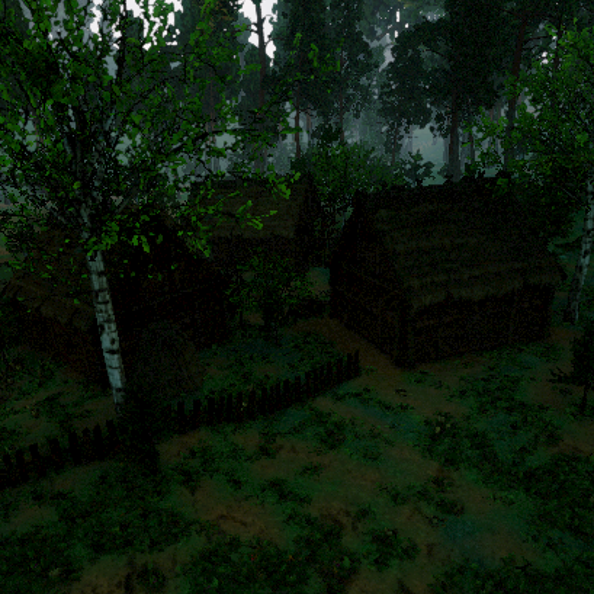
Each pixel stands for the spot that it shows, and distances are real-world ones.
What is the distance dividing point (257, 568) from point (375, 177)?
73.4 metres

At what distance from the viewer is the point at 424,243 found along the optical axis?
23.6 meters

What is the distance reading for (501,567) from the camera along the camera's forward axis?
12.0 m

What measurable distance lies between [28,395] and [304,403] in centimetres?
1418

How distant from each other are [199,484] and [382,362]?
39.9 ft

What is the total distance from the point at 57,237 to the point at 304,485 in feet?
71.8

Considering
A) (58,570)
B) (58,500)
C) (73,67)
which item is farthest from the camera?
(58,500)

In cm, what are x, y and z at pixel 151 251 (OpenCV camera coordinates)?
(-751, -225, 2305)

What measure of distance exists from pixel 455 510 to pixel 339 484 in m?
3.47

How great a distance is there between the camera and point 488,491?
14.8 metres

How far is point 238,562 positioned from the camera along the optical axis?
1149 centimetres

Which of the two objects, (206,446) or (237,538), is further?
(206,446)

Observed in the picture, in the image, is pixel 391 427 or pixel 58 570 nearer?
pixel 58 570

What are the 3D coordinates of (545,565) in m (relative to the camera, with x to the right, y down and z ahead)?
(5.97, 6.63, 11.96)

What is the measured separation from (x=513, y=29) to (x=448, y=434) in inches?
2496

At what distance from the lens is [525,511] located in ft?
45.0

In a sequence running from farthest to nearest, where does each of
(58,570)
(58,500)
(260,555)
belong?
1. (58,500)
2. (260,555)
3. (58,570)

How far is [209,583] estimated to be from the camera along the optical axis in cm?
1053

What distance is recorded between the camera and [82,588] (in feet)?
33.5

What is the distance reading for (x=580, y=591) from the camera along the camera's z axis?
36.8 ft

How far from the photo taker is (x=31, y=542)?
1152 centimetres

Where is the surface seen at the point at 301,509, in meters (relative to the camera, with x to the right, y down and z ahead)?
(0.06, 6.58, 14.14)
